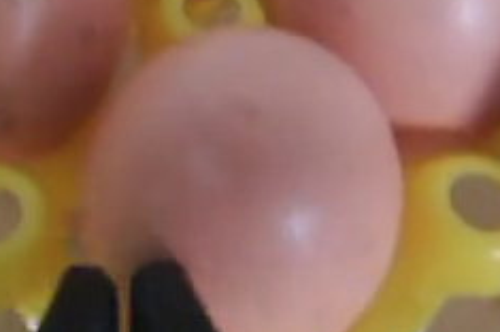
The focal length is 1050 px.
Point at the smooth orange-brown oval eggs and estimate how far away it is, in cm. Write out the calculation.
Position in the image: (239, 192)
Endpoints: (119, 93), (384, 276)
Size in the image = √((384 − 119)² + (276 − 93)²) = 322 px
Actual size ≈ 4.2 cm
Distance from the camera = focal length × actual size ÷ size in the image = 1050 × 4.2 ÷ 322 = 13.7 cm
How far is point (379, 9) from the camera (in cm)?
14.8
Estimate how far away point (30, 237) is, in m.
0.14
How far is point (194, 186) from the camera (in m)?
0.13
